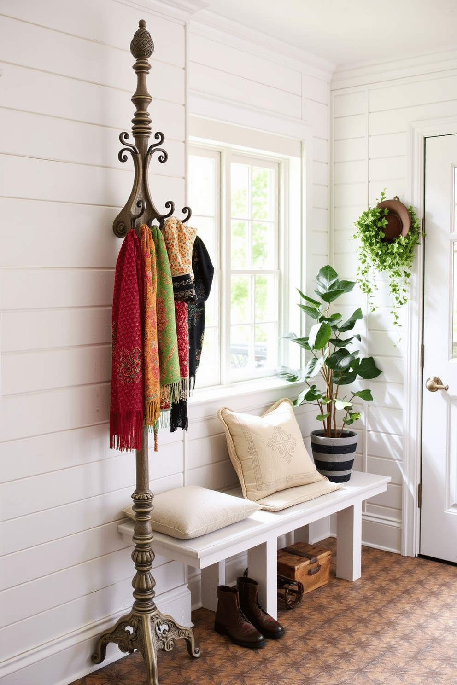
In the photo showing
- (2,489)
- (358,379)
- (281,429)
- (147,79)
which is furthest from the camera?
(358,379)

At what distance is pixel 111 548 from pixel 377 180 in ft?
8.14

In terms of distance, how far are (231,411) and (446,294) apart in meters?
1.34

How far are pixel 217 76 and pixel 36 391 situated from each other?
180 centimetres

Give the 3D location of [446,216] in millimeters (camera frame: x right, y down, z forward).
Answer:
(1163, -672, 3521)

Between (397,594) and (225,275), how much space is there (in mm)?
1806

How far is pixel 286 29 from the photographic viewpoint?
3.28 metres

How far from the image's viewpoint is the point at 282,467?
316 centimetres

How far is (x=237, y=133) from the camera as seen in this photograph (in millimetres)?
3332

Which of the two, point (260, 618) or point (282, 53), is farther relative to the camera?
point (282, 53)

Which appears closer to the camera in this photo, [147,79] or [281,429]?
[147,79]

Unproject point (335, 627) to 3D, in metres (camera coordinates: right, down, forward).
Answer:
(0.47, 1.26, 2.91)

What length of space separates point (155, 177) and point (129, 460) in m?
1.16

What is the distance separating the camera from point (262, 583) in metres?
2.86

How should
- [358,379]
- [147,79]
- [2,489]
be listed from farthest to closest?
[358,379]
[147,79]
[2,489]

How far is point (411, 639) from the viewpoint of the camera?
9.20ft

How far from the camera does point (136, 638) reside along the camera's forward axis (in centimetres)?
246

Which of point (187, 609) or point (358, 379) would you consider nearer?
point (187, 609)

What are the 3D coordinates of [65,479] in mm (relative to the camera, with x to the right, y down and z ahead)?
(-599, 503, 2424)

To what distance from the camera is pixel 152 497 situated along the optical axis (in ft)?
8.12

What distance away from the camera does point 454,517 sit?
360 centimetres

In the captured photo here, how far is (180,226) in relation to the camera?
8.30 feet

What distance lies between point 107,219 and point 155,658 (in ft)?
5.37
